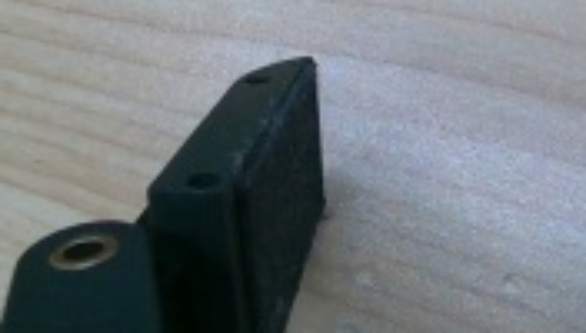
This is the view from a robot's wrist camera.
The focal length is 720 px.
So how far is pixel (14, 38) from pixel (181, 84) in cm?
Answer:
3.1
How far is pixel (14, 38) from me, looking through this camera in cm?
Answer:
13.1
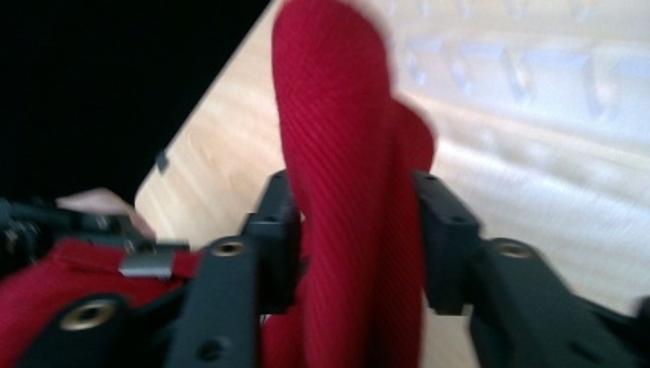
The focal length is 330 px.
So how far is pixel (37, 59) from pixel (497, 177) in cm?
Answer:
69.4
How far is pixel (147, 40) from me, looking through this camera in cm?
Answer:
60.0
